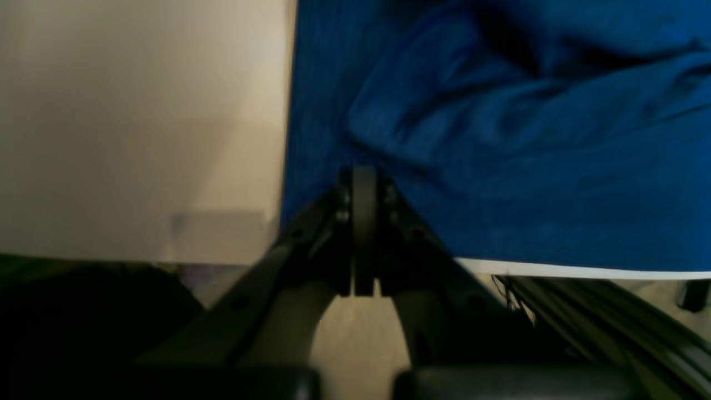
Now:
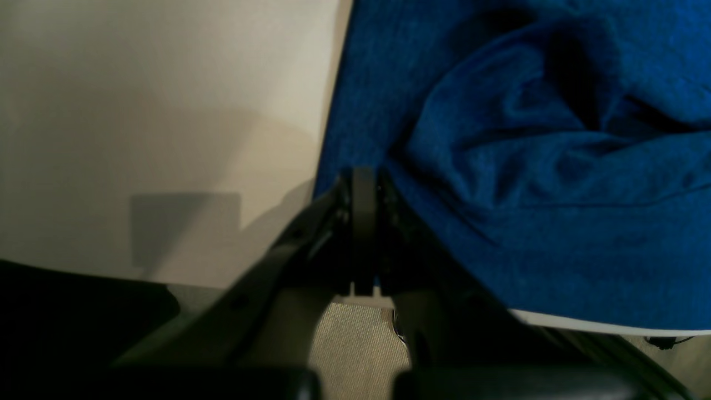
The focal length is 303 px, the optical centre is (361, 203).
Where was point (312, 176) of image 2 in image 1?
[285, 163]
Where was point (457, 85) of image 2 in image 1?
[397, 61]
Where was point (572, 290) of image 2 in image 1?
[546, 236]
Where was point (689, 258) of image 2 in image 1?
[664, 189]
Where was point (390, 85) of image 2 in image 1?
[338, 72]
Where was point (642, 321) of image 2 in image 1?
[628, 259]
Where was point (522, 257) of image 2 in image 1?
[489, 209]
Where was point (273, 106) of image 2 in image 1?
[241, 107]
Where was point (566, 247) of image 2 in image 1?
[531, 194]
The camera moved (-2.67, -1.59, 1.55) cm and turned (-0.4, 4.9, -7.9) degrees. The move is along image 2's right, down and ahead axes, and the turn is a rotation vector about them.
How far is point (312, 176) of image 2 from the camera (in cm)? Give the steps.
Match in image 1: (285, 163)
Lens distortion: small
Without the rotation = (285, 163) rotated by (0.4, -4.9, 7.9) degrees = (263, 148)
Disparity in x = 263 - 312 = -49 px
Pixels from centre = 263 - 361 = -98 px
Depth = (focal length * move right - pixels from centre * move ahead) / disparity = (303 * (-2.67) - (-98) * 1.55) / (-49) = (-809.01 - (-151.9)) / (-49) = -657.11 / (-49) = 13.4 cm
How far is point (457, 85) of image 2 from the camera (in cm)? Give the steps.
Match in image 1: (397, 61)
Lens distortion: small
Without the rotation = (397, 61) rotated by (0.4, -4.9, 7.9) degrees = (390, 64)
Disparity in x = 390 - 457 = -67 px
Pixels from centre = 390 - 361 = 29 px
Depth = (focal length * move right - pixels from centre * move ahead) / disparity = (303 * (-2.67) - 29 * 1.55) / (-67) = (-809.01 - 44.95) / (-67) = -853.96 / (-67) = 12.7 cm
